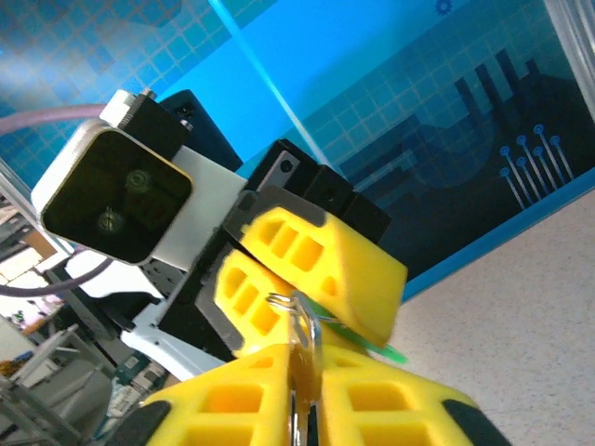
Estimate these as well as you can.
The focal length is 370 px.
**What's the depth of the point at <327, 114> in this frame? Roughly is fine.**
69 centimetres.

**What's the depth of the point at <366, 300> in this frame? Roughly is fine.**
10 centimetres.

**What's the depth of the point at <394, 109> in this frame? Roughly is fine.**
69 centimetres.

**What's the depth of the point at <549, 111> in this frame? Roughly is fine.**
70 centimetres.

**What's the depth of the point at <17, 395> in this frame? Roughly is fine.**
296 centimetres.

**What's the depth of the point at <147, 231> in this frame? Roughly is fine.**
15 centimetres.

